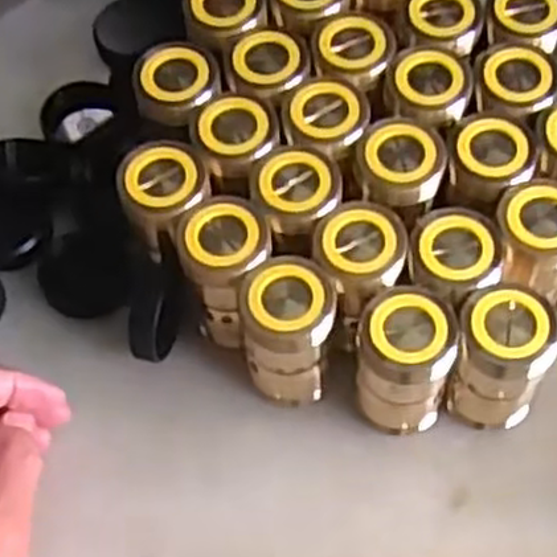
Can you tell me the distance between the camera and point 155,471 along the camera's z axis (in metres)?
0.425

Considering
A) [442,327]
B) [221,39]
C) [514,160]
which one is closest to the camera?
[442,327]

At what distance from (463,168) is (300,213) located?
7.6cm

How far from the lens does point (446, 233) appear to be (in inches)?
15.52

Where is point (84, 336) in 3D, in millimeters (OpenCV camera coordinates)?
(-94, 29, 452)

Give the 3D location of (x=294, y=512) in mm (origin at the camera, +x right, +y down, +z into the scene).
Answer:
(7, 107, 416)

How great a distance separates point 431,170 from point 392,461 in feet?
0.442

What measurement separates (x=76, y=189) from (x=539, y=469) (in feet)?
0.893

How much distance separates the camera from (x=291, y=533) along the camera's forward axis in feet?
1.349

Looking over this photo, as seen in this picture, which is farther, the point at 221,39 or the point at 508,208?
the point at 221,39

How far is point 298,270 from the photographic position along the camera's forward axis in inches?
15.19

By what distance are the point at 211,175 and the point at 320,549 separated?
17.7 cm

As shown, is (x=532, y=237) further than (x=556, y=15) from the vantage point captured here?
No

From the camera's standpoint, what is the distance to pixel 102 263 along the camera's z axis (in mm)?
467

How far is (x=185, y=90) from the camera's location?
1.452 feet

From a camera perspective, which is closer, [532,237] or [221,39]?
[532,237]

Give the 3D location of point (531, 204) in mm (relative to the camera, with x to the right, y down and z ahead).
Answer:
(110, -32, 403)

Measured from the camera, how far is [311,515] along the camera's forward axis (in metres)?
0.415

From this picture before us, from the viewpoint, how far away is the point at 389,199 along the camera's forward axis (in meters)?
0.422

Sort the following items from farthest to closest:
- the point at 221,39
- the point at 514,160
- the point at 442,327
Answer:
the point at 221,39
the point at 514,160
the point at 442,327

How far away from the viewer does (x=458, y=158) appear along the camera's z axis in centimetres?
41.7

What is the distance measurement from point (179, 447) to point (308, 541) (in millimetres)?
75

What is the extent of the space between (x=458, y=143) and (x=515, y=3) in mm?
88
